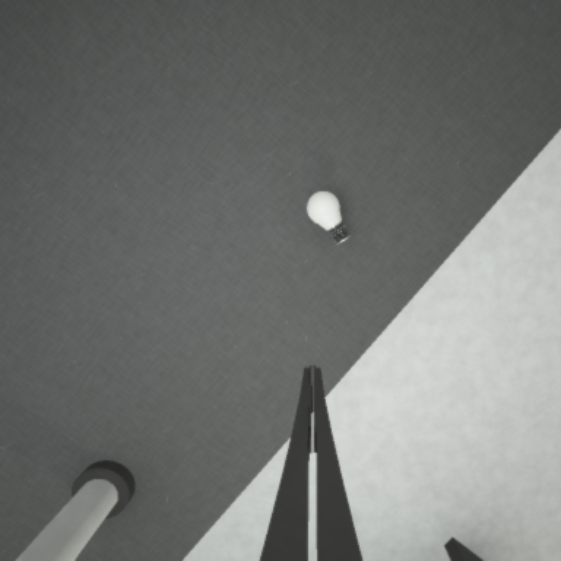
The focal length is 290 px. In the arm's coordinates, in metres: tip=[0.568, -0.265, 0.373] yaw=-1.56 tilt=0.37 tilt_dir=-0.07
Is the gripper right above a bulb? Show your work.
Bulb: at (327, 214)
Where the gripper would land: (307, 284)
Gap right in the image ≈ 0.029 m
Gap up in the image ≈ 0.104 m
Image right, in the arm's axes = (cos(yaw), sin(yaw)) = (cos(-1.56), sin(-1.56)) = (0.011, -1.000)
Image up, in the arm's axes = (-sin(yaw), cos(yaw)) = (1.000, 0.011)
Move = gap right × image right + gap up × image up = 0.029 × (0.011, -1.000) + 0.104 × (1.000, 0.011) = (0.104, -0.028) m
Goal = tip + move = (0.568, -0.265) + (0.104, -0.028) = (0.672, -0.293) m
Distance to move = √(0.104² + (-0.028)²) = 0.108 m
Lined up (within 0.02 m)? 0.108 ≥ 0.02, so no
